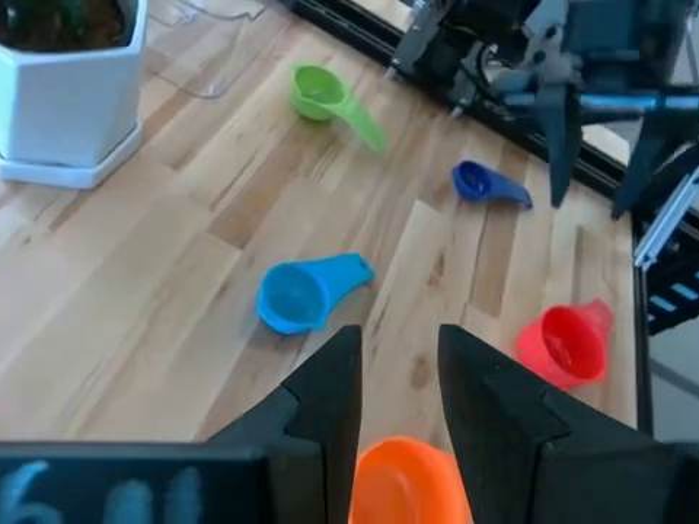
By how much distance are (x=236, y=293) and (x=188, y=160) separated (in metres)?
0.15

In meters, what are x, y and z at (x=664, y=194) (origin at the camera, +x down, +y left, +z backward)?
(-0.097, -0.450, -0.657)

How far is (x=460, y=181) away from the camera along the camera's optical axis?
0.57m

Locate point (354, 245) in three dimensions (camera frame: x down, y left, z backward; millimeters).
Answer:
(-17, -5, -486)

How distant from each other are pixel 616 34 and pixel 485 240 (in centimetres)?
29.5

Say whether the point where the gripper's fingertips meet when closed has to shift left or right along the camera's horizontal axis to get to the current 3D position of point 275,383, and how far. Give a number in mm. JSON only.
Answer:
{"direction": "left", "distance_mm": 73}

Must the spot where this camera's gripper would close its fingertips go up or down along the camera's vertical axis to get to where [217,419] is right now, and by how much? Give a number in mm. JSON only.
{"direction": "down", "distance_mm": 99}

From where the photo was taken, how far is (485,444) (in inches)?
3.02

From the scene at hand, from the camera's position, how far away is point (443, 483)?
1.107 ft

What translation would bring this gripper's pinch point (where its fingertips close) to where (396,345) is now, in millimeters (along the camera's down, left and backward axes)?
(59, -31, -333)

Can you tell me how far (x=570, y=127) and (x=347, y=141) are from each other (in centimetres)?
27.5

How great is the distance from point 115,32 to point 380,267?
30.0 cm

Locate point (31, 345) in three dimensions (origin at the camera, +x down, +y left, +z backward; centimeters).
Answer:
(6.0, 22.7, -33.9)

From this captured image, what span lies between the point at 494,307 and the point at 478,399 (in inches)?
17.75

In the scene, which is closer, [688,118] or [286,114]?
[688,118]

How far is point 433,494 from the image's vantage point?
1.130 feet

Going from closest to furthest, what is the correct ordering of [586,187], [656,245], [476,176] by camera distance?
[476,176]
[656,245]
[586,187]

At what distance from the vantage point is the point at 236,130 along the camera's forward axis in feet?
1.67

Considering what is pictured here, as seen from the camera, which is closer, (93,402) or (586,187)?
(93,402)

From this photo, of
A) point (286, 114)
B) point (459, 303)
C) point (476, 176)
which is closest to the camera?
point (459, 303)

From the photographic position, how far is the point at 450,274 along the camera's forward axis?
51.1 centimetres

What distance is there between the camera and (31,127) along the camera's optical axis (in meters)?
0.34

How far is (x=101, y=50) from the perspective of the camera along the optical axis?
33.9 cm

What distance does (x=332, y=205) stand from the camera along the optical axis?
0.50 meters

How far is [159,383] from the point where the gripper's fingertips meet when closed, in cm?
30.0

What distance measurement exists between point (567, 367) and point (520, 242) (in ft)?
0.54

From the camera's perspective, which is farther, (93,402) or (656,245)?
(656,245)
